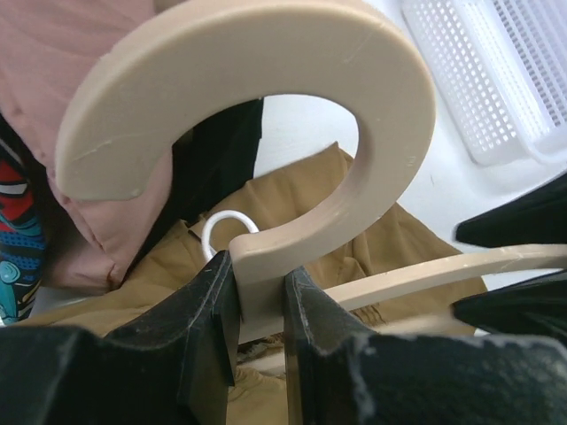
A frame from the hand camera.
foreground pick, the spot at (x=261, y=41) vs the spot at (x=306, y=136) = the spot at (x=261, y=41)
z offset the spot at (x=503, y=235) from the spot at (x=187, y=295) = 16.5 cm
farther from viewpoint the spot at (x=542, y=322) vs the spot at (x=475, y=126) = the spot at (x=475, y=126)
camera-to-spot at (x=497, y=142) distance = 51.4 cm
the spot at (x=187, y=295) to the spot at (x=497, y=142) dist = 53.3 cm
